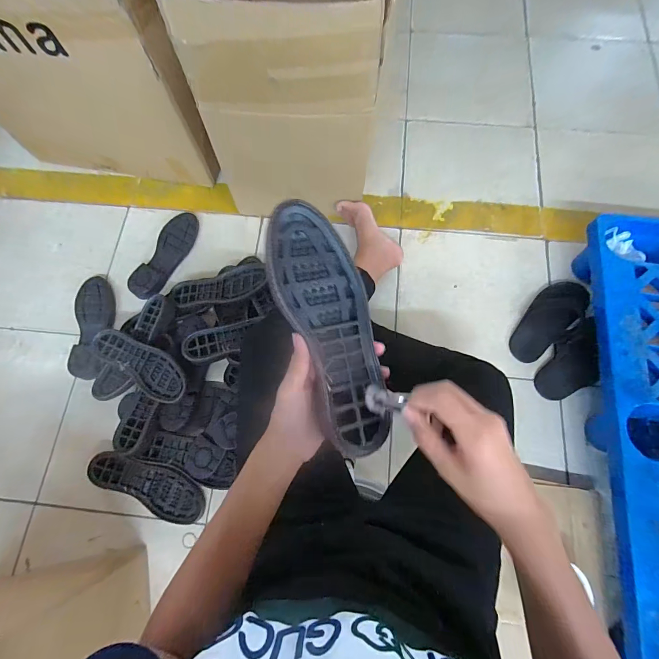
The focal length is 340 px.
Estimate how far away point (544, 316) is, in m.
0.87
